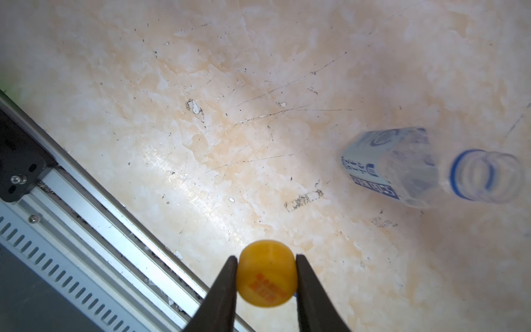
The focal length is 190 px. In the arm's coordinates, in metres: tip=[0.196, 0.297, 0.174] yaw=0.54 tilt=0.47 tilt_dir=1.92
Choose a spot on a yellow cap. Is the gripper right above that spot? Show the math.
Yellow cap: at (267, 280)
Where the gripper would land: (268, 269)
Offset right in the image ≈ -0.001 m
Offset up in the image ≈ 0.003 m
Image right, in the arm's axes = (cos(yaw), sin(yaw)) = (cos(0.54), sin(0.54)) = (0.858, 0.514)
Image up, in the arm's axes = (-sin(yaw), cos(yaw)) = (-0.514, 0.858)
Move = offset right * image right + offset up * image up = -0.001 * (0.858, 0.514) + 0.003 * (-0.514, 0.858) = (-0.002, 0.002) m
Goal = tip + move = (0.196, 0.297) + (-0.002, 0.002) = (0.194, 0.299) m
Length of the move = sqrt((-0.002)^2 + 0.002^2) = 0.003 m
Lined up (within 0.02 m)? 0.003 < 0.02, so yes
